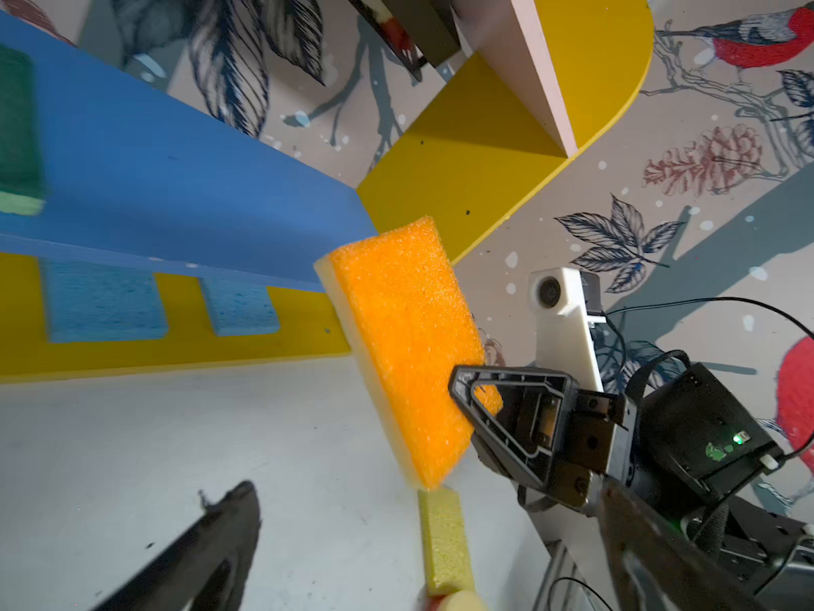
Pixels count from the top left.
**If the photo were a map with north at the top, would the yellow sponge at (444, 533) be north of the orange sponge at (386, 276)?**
no

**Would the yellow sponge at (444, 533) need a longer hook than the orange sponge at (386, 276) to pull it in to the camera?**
yes

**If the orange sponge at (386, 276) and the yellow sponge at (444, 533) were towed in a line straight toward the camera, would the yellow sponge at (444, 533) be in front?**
no

